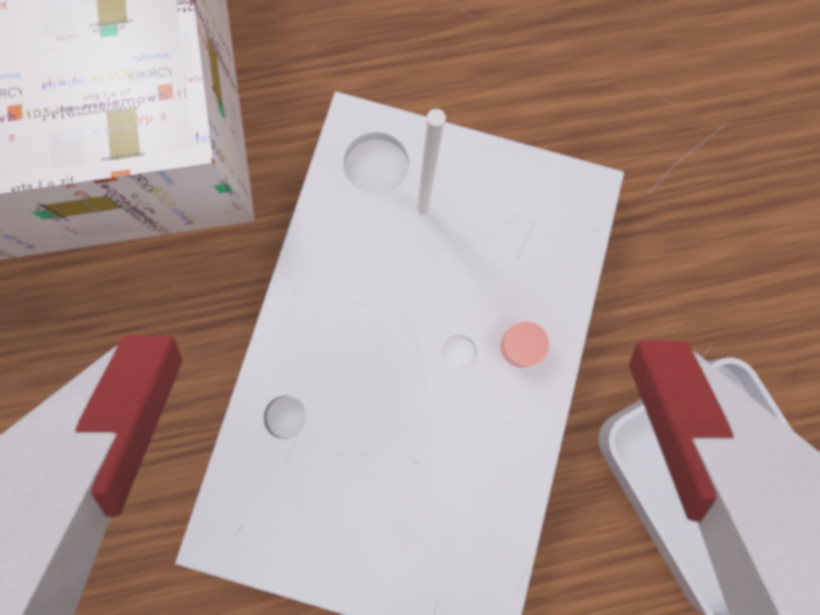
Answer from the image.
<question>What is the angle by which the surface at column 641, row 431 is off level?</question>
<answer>0°</answer>
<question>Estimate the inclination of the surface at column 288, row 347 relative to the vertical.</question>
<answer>90°</answer>
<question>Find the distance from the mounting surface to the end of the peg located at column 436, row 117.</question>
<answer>7 cm</answer>
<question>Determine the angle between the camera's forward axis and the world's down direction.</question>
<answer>10°</answer>
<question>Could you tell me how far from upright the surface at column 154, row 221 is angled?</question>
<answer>0°</answer>
